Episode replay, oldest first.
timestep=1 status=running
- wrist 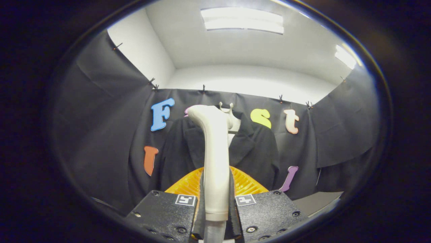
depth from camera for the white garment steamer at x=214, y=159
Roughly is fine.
12 cm.
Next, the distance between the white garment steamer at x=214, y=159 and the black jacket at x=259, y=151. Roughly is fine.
26 cm.
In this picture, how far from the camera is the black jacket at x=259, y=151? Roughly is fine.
33 cm.
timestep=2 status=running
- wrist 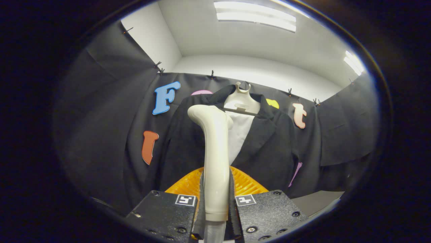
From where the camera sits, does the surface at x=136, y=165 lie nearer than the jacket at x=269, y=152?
Nope.
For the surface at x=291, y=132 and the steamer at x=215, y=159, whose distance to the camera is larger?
The surface at x=291, y=132.
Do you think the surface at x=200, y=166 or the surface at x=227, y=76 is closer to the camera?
The surface at x=200, y=166.
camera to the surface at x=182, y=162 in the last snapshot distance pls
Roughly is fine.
23 cm.
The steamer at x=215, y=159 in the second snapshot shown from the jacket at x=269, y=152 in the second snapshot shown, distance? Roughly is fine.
20 cm.
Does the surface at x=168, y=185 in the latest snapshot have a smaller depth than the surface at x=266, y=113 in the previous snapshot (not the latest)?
Yep.
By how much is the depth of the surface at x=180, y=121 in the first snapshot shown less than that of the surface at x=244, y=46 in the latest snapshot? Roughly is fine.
99 cm.
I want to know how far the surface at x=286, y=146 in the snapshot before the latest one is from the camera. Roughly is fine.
79 cm.
